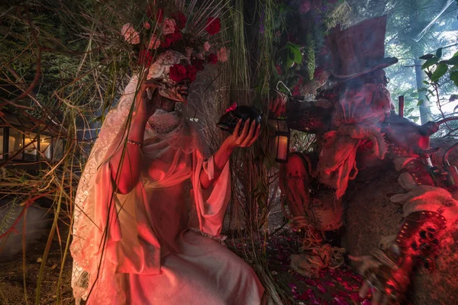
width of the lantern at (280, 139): 0.07 meters.
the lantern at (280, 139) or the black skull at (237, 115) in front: The black skull.
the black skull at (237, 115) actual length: 0.17 meters.
